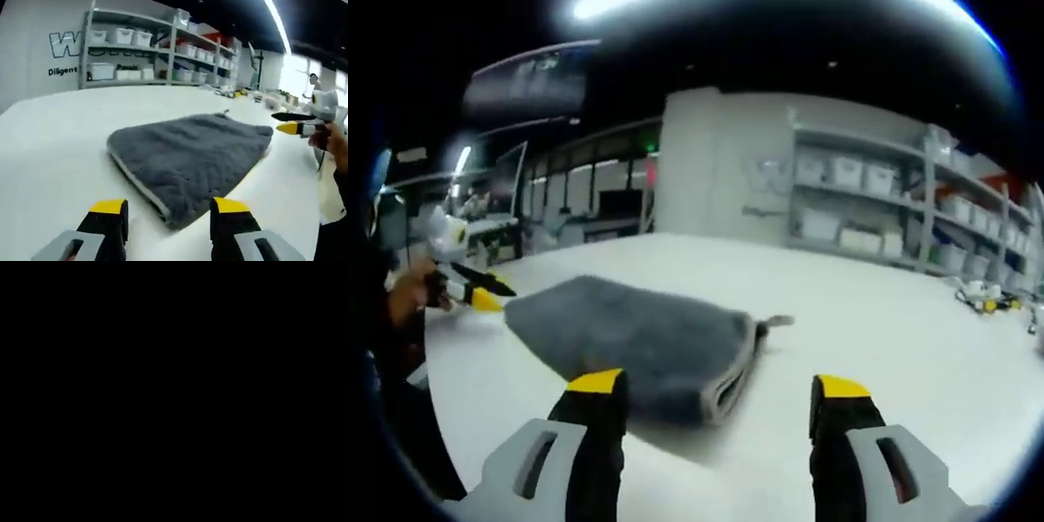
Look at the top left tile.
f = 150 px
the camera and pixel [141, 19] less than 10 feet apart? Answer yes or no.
yes
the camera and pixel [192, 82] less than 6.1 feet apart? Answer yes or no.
no
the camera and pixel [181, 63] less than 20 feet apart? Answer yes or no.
yes
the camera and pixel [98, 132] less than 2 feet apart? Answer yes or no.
yes
